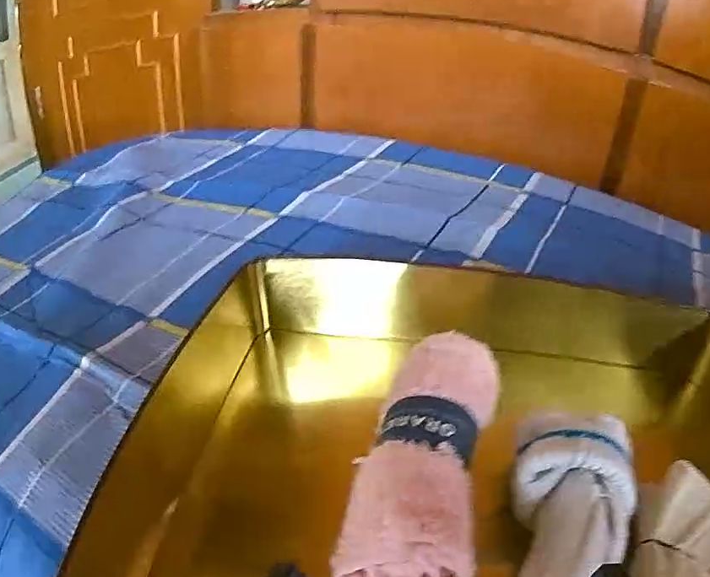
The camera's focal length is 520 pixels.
Prompt: How long would a straight line from pixel <625, 60> to pixel <267, 60> be, in centimeters?
Response: Approximately 43.6cm

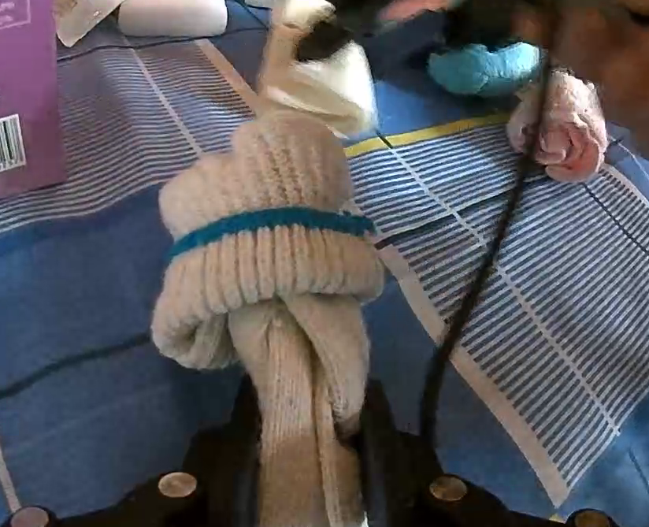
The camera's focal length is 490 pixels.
Prompt: How long would a straight line from pixel <470, 314> to pixel <183, 242> be, in centimeters?
Response: Approximately 10.0cm

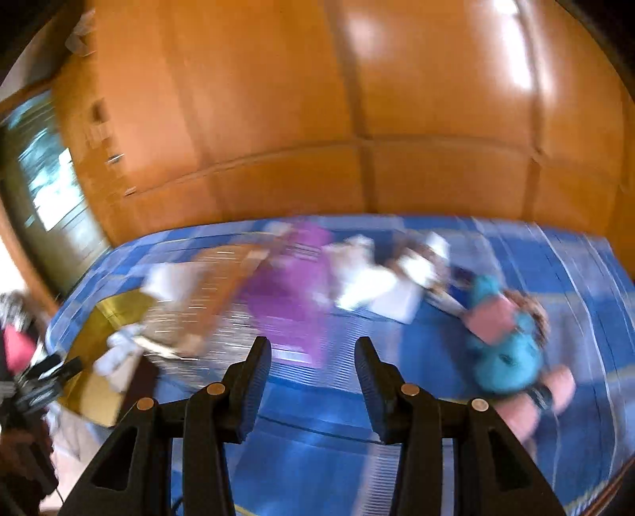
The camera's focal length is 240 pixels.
Prompt: How long would a straight line from pixel <475, 379> to pixel <410, 143> be, in centimeters?
Response: Approximately 40.6cm

